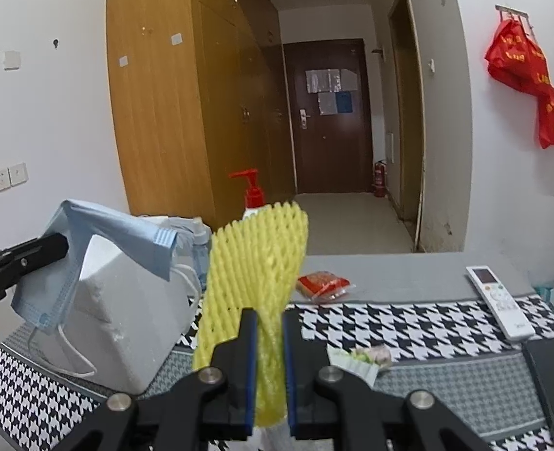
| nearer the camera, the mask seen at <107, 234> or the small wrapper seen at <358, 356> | the mask |
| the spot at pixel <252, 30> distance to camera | 220.4 cm |
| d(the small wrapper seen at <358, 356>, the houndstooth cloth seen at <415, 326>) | 13.1 cm |
